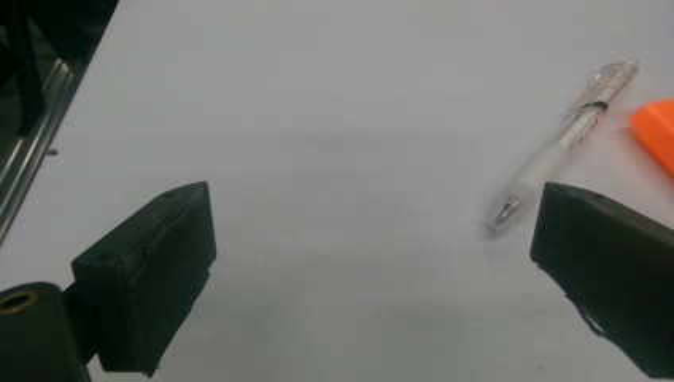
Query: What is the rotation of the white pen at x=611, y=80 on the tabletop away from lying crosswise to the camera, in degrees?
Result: 46
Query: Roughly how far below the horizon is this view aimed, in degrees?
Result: 58
